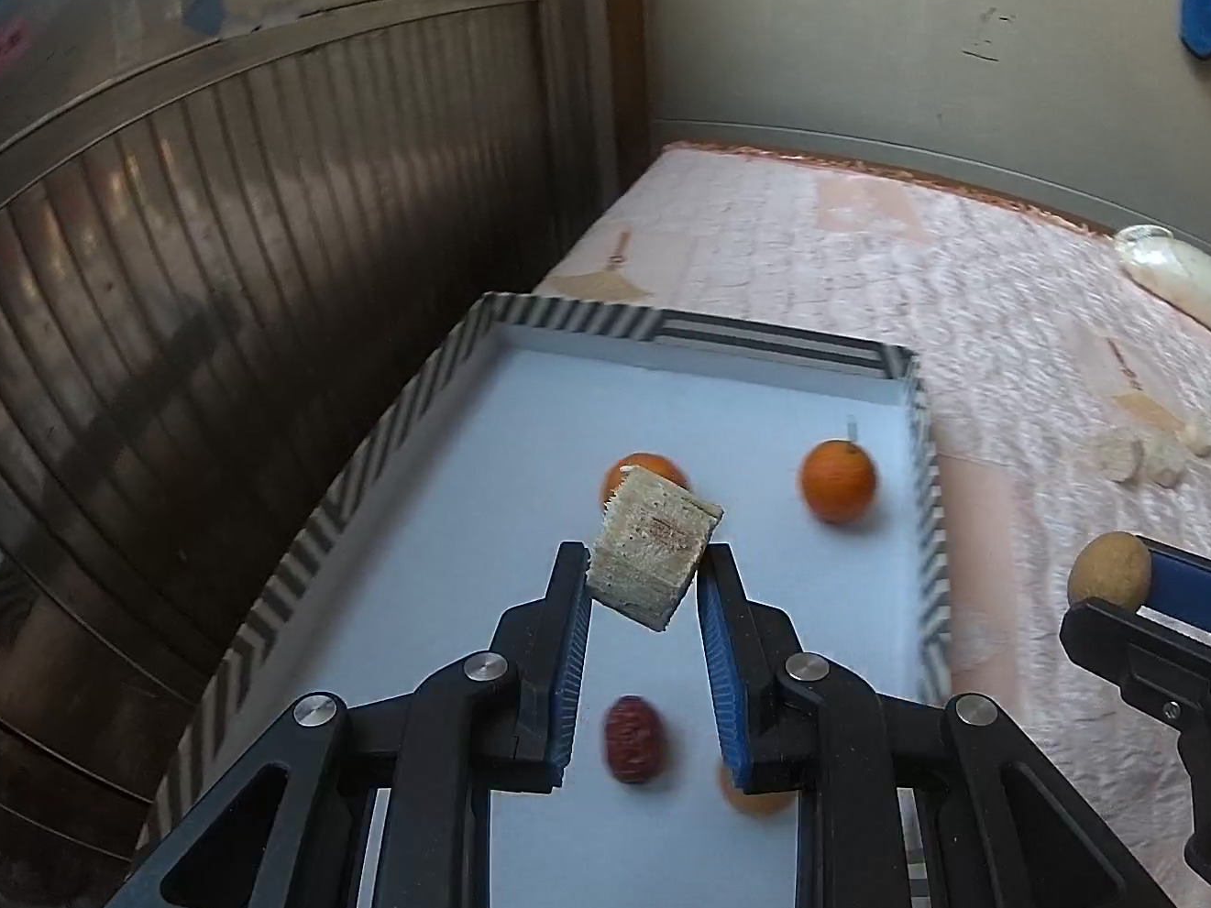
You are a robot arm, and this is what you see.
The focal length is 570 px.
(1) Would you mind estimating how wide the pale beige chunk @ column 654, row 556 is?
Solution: Around 2.0 cm across.
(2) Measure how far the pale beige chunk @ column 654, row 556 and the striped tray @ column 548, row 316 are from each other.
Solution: I'd say 20.9 cm.
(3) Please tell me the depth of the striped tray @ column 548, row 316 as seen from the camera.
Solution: Around 29.0 cm.
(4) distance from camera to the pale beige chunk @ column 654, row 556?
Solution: Estimated at 10.6 cm.
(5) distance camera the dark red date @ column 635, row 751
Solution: 14.7 cm, roughly.
